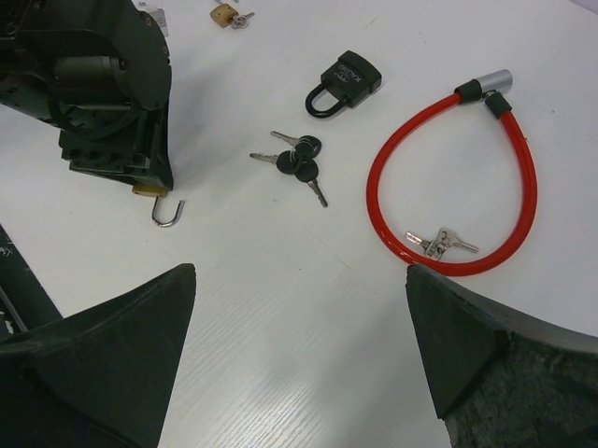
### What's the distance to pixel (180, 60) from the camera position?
47.8 centimeters.

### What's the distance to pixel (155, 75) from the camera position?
23.4 centimeters.

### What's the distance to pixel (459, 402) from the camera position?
9.9 centimeters.

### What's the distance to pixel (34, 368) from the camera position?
6.1 centimeters.

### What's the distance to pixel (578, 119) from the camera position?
40.2 centimeters.

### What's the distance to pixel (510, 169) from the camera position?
38.6 centimeters.

